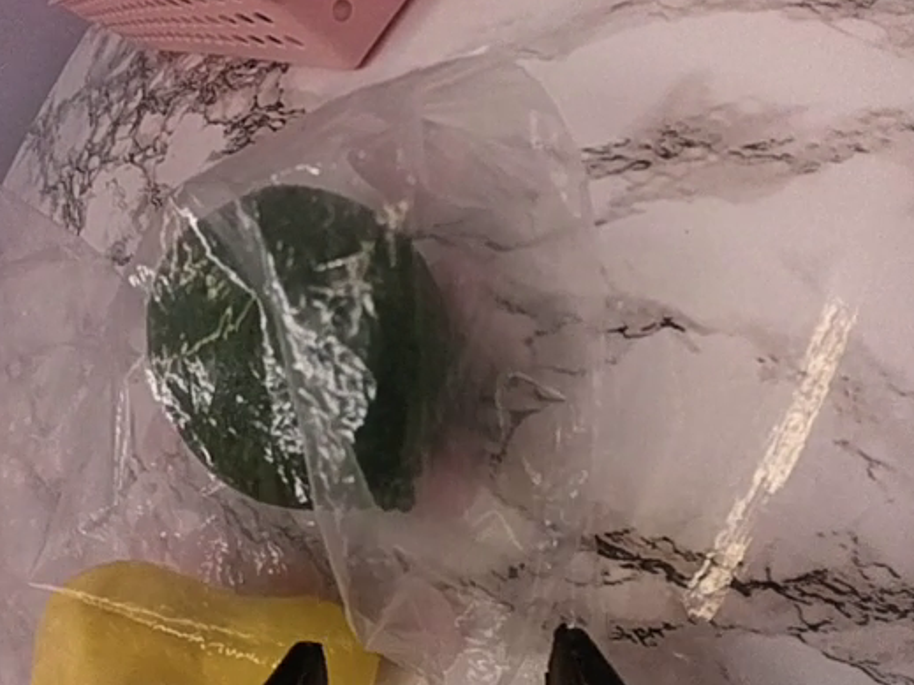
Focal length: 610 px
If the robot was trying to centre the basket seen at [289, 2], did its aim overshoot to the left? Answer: no
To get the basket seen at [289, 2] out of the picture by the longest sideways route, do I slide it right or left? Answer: right
